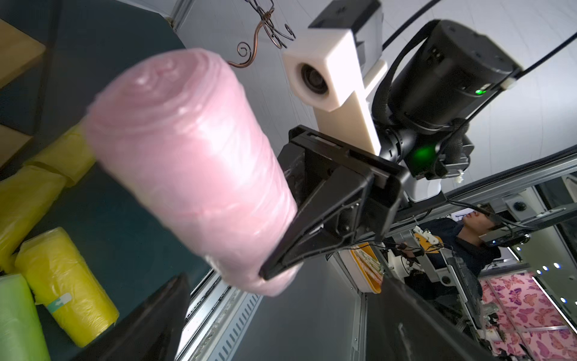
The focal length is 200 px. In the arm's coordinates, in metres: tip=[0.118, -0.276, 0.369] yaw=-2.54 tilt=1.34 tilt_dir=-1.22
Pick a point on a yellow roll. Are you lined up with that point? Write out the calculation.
Yellow roll: at (51, 263)
Spot straight below the gripper: (97, 348)
Error right in the image ≈ -0.096 m
Error up in the image ≈ 0.068 m
Image right, in the arm's axes = (cos(yaw), sin(yaw)) = (cos(-2.54), sin(-2.54)) = (-0.824, -0.566)
Image up, in the arm's axes = (-sin(yaw), cos(yaw)) = (0.566, -0.824)
Move = error right × image right + error up × image up = -0.096 × (-0.824, -0.566) + 0.068 × (0.566, -0.824) = (0.118, -0.002) m
Goal = tip + move = (0.118, -0.276) + (0.118, -0.002) = (0.236, -0.278) m
Distance to move = √(0.118² + (-0.002)²) = 0.118 m
Lined up (within 0.02 m)? 0.118 ≥ 0.02, so no
